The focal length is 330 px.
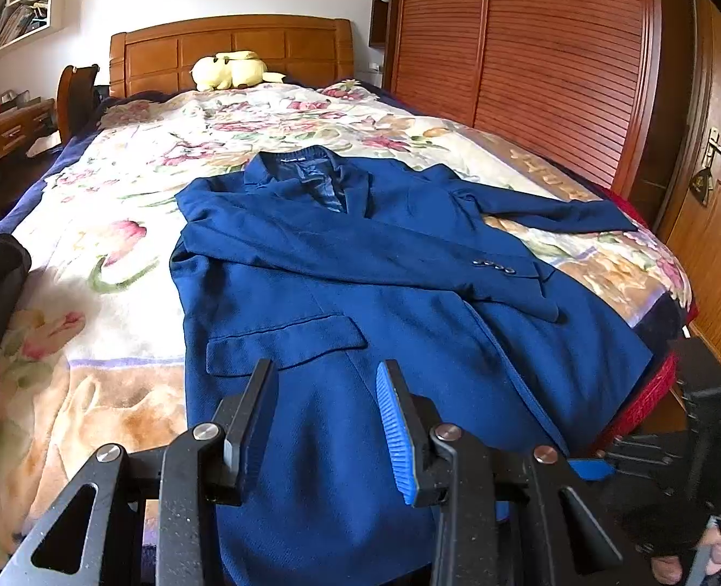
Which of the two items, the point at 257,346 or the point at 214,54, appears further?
the point at 214,54

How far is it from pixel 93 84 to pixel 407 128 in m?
1.394

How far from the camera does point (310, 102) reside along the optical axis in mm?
1219

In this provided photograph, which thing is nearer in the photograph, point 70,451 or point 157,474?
point 157,474

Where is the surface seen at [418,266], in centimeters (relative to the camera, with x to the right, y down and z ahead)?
(6.2, -2.8, 35.1)

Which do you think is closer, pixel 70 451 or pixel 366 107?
pixel 70 451

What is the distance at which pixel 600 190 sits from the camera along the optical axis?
0.683 m

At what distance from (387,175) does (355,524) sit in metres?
0.562

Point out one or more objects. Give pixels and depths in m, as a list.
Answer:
- wardrobe (526, 49): 0.780 m
- bed (82, 357): 0.211 m
- floral blanket (130, 178): 0.544 m
- yellow plush toy (228, 70): 1.245 m

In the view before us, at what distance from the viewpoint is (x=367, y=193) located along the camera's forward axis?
0.510 meters

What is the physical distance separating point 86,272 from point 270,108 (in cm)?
112.3

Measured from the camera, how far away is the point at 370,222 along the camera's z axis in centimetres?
42.9

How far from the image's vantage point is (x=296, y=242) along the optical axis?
348 millimetres

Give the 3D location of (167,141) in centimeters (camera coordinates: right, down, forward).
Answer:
(-53.4, -43.1, 75.4)

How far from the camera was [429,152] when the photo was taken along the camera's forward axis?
799 millimetres

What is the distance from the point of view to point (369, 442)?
19.8 centimetres

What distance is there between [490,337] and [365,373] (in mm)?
115

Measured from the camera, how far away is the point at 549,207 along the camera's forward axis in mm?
541
